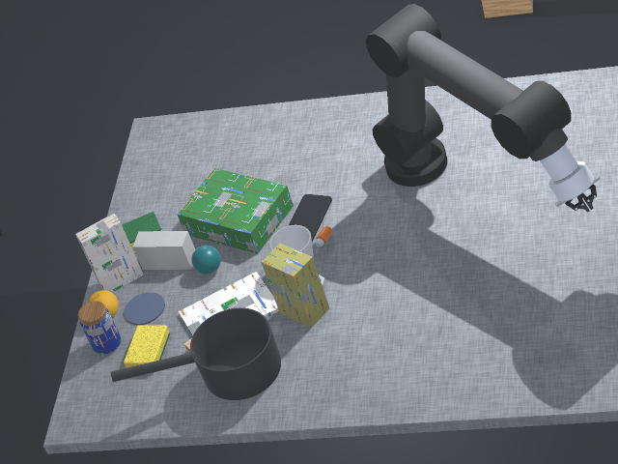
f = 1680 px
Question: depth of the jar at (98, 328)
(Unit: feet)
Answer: 11.6 feet

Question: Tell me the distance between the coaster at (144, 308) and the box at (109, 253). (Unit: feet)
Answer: 0.5 feet

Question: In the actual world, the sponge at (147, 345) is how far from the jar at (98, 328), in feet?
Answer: 0.4 feet

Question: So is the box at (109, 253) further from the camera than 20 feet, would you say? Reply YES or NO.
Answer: NO

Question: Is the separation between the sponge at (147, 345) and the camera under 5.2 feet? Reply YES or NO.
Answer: NO

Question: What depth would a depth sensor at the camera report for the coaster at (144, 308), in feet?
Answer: 12.0 feet

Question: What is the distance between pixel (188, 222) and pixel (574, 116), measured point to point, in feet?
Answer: 2.9 feet

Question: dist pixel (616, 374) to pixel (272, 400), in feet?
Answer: 2.3 feet

